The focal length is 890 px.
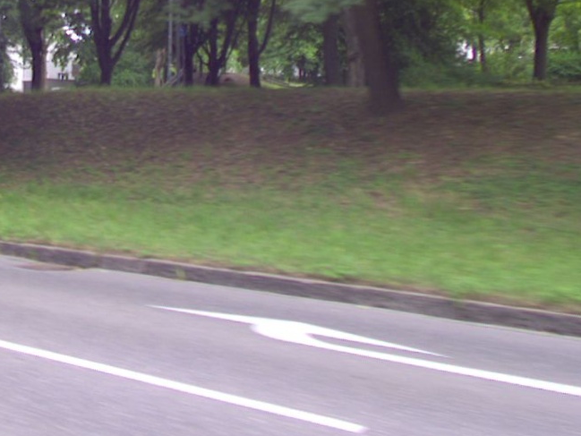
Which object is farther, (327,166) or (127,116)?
(127,116)

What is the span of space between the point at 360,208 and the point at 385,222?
837mm

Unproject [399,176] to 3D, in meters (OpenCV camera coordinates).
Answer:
(1.40, -0.56, 12.71)

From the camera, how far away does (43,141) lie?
17.0 m

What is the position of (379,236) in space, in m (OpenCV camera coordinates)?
(0.91, 0.18, 10.32)

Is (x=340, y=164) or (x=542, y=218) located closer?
(x=542, y=218)

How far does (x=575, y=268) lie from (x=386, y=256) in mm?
1565

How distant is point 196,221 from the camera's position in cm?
1157

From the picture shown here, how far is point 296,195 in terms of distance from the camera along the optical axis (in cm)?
1267

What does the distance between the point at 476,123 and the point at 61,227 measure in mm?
6388

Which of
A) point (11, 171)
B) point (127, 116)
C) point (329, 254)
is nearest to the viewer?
point (329, 254)

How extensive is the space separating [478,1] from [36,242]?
884 cm

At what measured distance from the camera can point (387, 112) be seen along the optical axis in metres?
14.8

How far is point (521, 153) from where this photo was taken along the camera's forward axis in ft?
42.1

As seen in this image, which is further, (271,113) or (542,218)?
(271,113)

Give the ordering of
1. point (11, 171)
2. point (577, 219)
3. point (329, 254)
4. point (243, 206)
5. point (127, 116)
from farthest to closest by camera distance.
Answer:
point (127, 116)
point (11, 171)
point (243, 206)
point (577, 219)
point (329, 254)

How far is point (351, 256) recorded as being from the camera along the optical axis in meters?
9.16

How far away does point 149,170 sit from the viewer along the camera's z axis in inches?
577

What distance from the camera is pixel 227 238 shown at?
1030cm

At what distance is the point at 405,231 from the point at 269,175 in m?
3.25

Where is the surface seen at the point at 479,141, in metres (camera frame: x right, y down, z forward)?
(2.55, -1.07, 13.47)

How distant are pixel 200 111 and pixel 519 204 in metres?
7.10

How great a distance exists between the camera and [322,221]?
37.6ft
